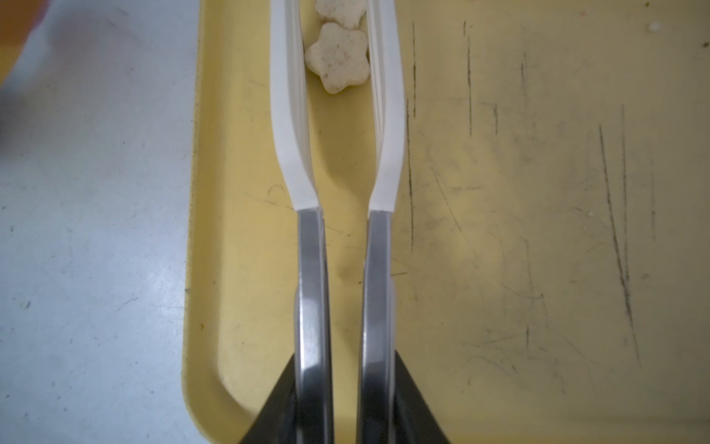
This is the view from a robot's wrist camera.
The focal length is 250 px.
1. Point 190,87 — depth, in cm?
11.9
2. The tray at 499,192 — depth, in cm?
12.4
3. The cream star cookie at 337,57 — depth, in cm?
11.7
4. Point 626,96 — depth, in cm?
12.7
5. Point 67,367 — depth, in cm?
11.6
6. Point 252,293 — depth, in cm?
11.8
